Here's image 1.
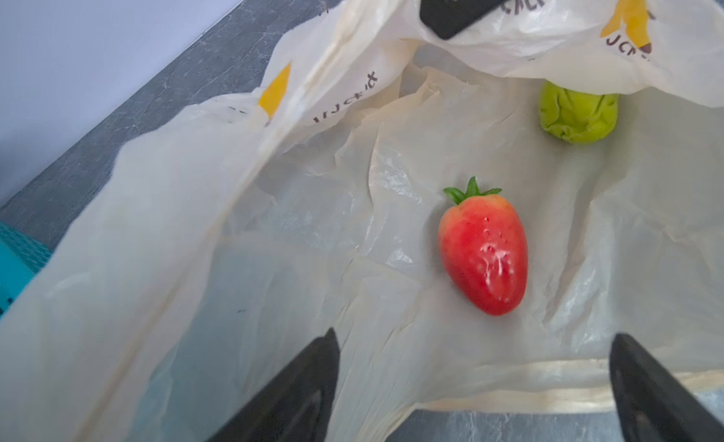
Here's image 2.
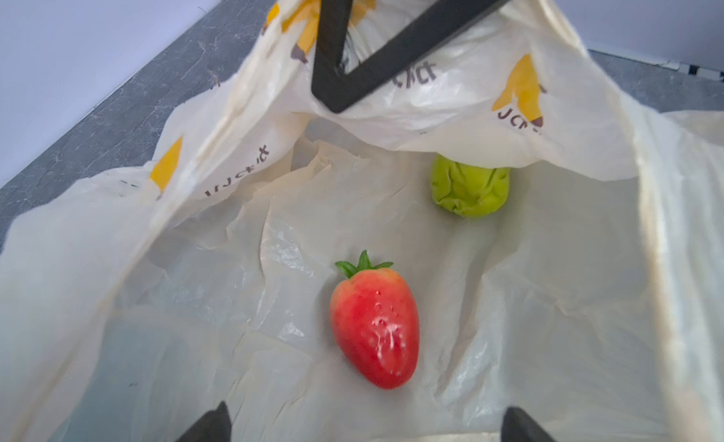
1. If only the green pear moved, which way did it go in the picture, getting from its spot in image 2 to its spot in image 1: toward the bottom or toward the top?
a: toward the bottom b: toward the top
b
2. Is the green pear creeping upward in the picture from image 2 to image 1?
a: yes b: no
a
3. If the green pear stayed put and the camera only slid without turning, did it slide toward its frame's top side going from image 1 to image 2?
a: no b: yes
b
